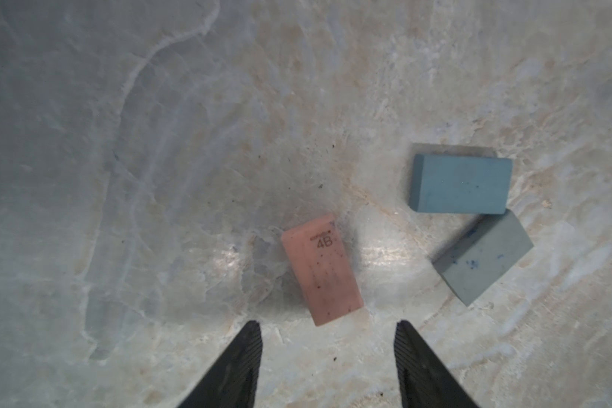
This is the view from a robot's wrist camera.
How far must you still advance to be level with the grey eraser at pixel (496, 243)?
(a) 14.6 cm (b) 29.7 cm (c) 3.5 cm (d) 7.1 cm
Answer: c
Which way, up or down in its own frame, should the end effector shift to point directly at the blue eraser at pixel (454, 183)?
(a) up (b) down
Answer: a
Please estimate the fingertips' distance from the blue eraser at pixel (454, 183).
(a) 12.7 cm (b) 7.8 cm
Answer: b
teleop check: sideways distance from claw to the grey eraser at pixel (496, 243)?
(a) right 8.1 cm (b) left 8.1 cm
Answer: a
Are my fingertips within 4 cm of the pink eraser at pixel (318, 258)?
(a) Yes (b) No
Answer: a
